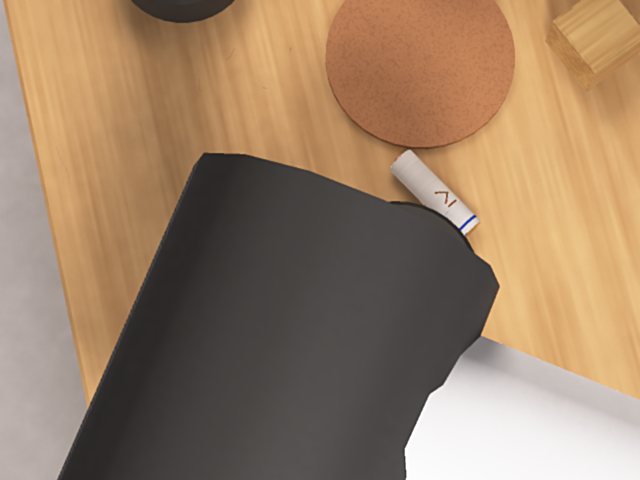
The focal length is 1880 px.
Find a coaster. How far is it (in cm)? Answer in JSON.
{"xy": [420, 68], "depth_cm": 93.5}
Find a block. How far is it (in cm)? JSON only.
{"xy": [595, 39], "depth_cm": 90.8}
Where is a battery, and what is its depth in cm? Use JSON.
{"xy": [433, 191], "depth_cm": 91.1}
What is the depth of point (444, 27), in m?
0.94
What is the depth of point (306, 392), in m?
0.37
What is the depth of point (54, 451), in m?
1.51
